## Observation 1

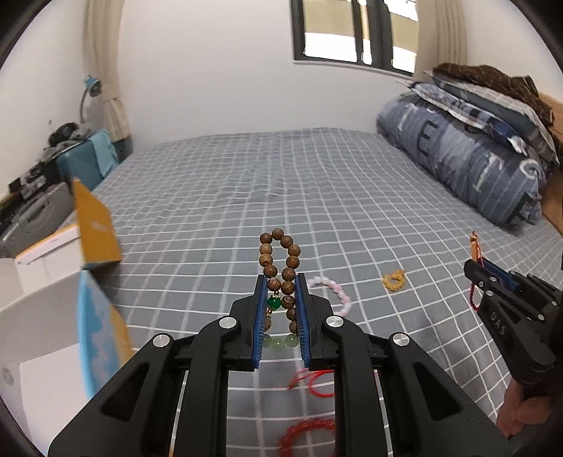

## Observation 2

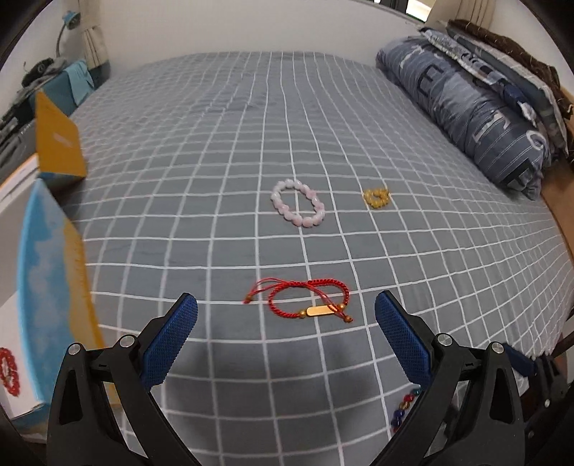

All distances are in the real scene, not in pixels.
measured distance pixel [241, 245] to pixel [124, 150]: 36.2 centimeters
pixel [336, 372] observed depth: 16.8 centimeters
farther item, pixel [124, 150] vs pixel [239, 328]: pixel [124, 150]
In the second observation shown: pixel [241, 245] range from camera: 23.6 centimeters
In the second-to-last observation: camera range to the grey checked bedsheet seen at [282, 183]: 66.5 centimeters
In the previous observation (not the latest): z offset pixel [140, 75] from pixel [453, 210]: 24.9 centimeters
